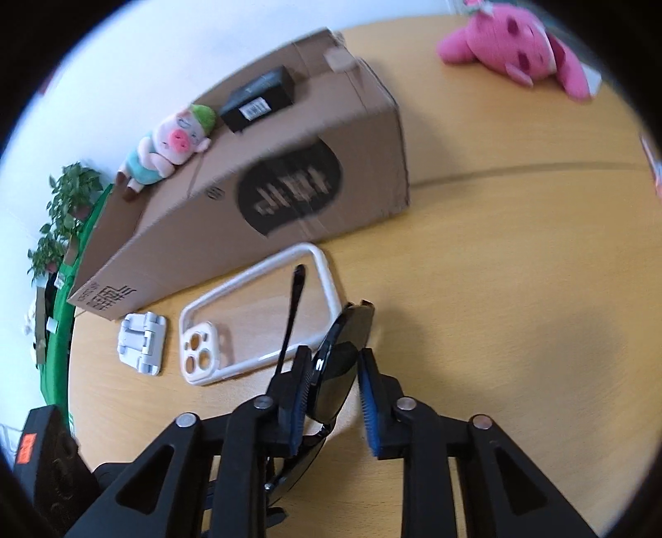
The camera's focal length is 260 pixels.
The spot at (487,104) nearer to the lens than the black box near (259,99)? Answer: yes
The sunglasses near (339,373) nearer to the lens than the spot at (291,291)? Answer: yes
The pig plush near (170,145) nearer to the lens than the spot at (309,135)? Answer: no
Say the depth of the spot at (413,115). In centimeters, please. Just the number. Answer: 20.4
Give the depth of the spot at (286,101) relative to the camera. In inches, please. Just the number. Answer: 10.2
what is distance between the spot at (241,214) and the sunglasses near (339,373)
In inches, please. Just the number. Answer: 4.2
